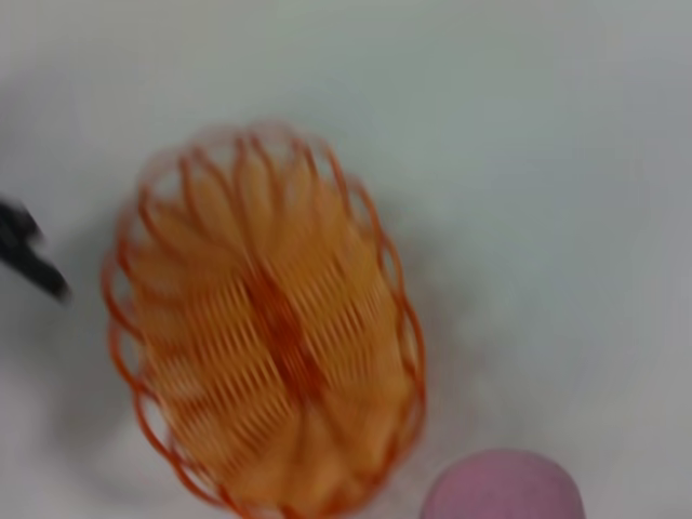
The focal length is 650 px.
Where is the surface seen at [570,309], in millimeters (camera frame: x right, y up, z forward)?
(95, -21, 287)

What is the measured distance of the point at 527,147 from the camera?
1.066 feet

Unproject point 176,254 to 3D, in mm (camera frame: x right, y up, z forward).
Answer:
(-85, 3, 316)

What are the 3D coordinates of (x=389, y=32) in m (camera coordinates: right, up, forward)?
(0.021, 0.130, 0.374)

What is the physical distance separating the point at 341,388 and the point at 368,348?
21mm

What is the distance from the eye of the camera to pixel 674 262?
11.26 inches

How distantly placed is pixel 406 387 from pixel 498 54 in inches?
7.60

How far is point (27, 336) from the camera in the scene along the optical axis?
33.9 centimetres

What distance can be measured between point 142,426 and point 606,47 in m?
0.294

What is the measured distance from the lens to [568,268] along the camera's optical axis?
29.5 centimetres

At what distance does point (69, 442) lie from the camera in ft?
1.016

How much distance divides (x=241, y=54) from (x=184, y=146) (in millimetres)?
68

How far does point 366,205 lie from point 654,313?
14.0 cm

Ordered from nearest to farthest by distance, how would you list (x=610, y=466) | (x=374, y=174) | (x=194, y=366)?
(x=610, y=466), (x=194, y=366), (x=374, y=174)

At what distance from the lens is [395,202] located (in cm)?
32.8

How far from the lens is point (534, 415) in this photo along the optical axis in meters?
0.271

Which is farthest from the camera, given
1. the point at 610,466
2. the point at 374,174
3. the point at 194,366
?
the point at 374,174

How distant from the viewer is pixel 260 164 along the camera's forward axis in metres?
0.316

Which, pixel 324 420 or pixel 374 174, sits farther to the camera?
pixel 374 174

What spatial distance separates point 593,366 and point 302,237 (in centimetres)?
14.1

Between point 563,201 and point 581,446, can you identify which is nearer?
point 581,446

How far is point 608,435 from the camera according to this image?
0.860 ft

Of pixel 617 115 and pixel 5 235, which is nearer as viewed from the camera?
pixel 5 235
